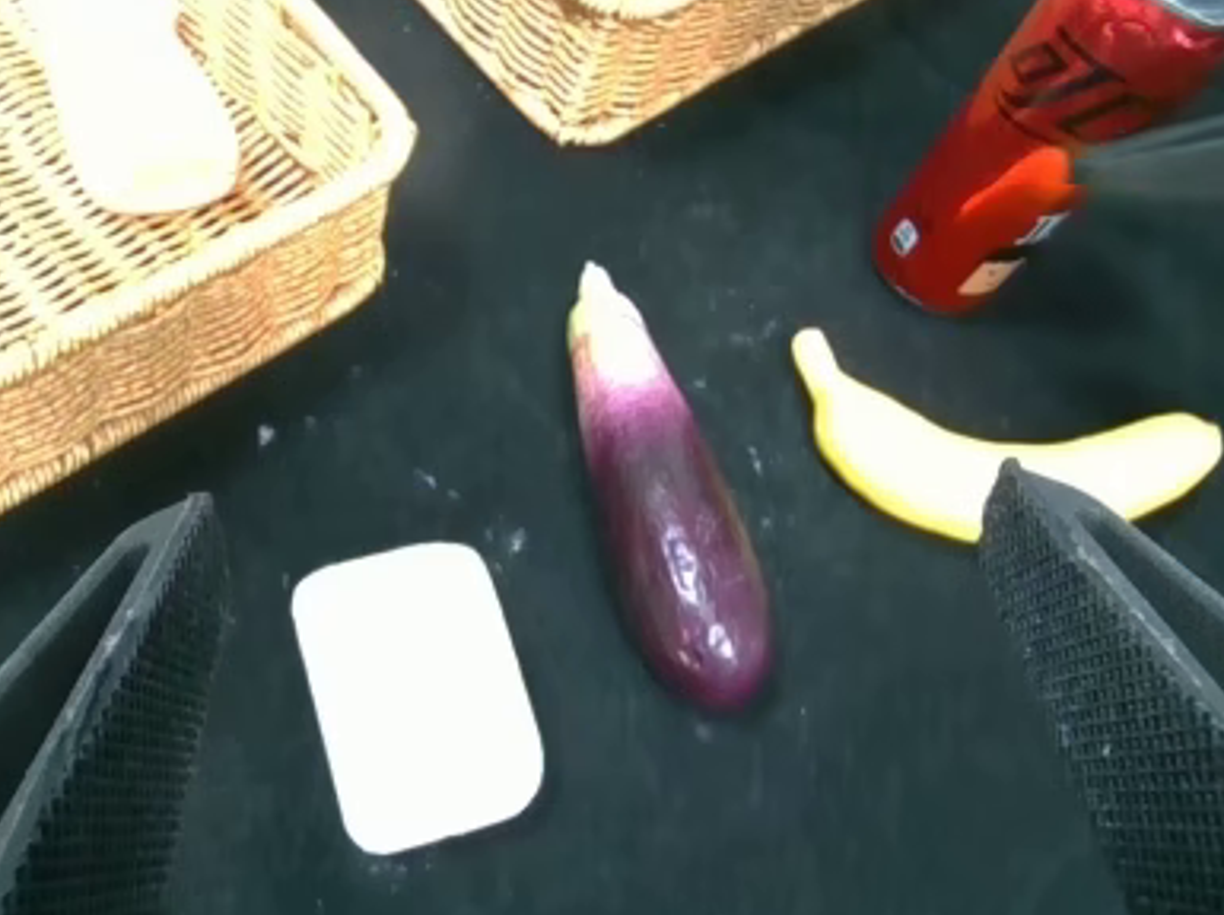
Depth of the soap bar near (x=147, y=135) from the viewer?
The depth is 33.4 cm.

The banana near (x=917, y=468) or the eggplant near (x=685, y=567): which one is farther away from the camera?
The banana lies farther out.

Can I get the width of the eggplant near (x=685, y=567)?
Looks like 4.0 cm.

